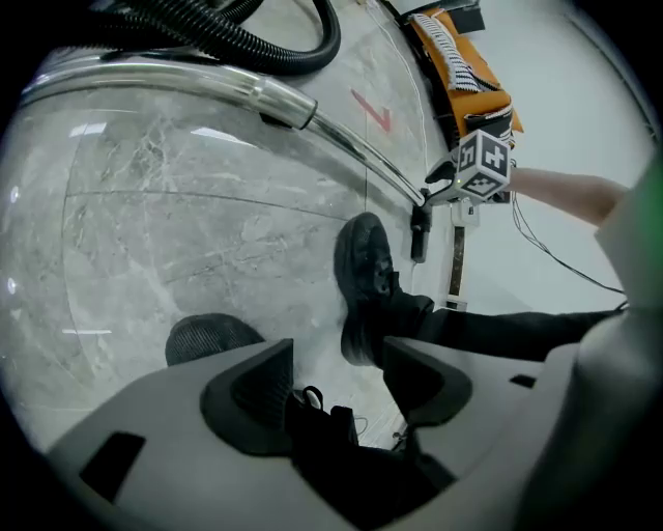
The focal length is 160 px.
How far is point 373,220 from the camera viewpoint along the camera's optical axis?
0.242 meters

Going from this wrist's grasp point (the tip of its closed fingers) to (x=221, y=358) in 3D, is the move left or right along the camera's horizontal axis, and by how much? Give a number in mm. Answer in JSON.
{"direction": "left", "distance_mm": 59}

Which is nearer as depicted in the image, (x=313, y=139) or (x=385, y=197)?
(x=313, y=139)

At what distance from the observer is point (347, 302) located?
0.267m

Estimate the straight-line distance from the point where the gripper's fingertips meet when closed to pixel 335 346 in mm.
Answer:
188

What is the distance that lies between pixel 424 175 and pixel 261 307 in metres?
0.701

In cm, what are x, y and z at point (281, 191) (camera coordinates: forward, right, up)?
(17.5, -6.4, 8.9)

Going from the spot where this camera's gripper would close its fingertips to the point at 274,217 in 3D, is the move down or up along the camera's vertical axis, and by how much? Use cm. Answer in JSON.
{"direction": "up", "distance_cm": 10.9}

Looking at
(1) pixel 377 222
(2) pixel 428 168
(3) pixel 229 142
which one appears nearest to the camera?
(3) pixel 229 142

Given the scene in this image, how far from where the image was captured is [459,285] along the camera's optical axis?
117.2 centimetres

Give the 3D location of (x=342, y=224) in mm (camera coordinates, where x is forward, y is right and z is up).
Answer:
(250, 13, 65)

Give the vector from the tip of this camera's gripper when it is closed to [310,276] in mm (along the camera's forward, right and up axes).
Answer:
(108, -42, 37)

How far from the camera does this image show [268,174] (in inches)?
6.34

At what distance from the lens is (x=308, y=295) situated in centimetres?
21.8

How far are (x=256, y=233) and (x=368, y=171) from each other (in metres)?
0.248

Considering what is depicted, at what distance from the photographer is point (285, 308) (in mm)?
196

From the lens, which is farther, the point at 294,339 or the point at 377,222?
the point at 377,222

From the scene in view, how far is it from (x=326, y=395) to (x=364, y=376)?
0.437 feet

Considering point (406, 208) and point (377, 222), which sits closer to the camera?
point (377, 222)

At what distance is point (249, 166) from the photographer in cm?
14.4

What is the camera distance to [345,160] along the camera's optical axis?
0.239 meters

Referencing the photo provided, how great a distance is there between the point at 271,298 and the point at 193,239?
10.8cm

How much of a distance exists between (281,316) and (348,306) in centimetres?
12.3

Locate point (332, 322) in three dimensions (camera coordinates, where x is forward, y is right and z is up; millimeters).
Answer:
(257, -4, -98)

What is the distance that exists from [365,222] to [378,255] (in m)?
0.056

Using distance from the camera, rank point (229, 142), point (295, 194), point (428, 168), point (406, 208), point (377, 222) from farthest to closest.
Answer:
1. point (428, 168)
2. point (406, 208)
3. point (377, 222)
4. point (295, 194)
5. point (229, 142)

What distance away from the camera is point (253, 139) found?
14.0 centimetres
